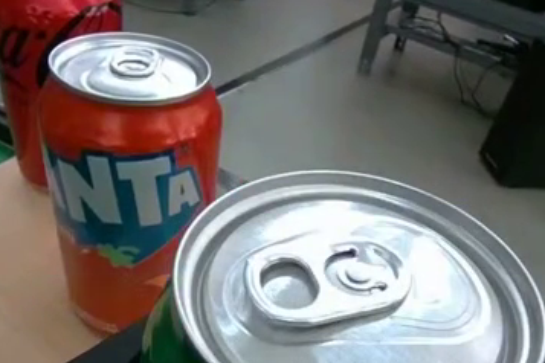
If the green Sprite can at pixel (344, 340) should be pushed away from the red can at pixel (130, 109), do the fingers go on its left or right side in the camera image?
Left
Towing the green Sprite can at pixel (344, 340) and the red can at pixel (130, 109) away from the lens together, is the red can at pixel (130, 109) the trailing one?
No
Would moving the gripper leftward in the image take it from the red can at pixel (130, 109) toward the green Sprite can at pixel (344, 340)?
No
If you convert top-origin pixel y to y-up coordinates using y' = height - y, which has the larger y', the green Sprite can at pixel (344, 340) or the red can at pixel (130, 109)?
The red can
